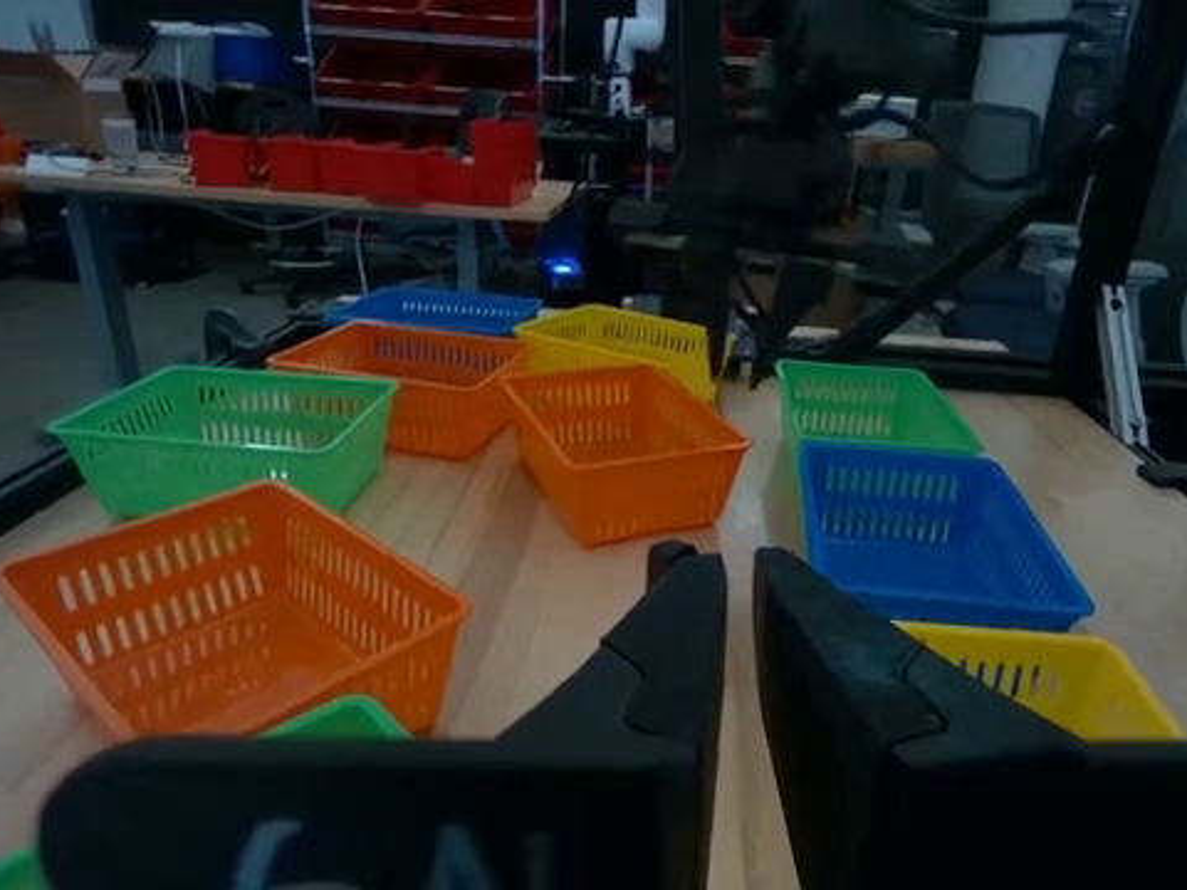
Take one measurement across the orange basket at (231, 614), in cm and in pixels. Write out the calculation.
True span: about 16.0 cm
Edges: (16, 613), (469, 605)
Span in the image = sqrt((469 - 16)^2 + (613 - 605)^2) = 453 px
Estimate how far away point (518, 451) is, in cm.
57.7
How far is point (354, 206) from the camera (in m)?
1.99
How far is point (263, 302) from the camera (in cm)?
340.5
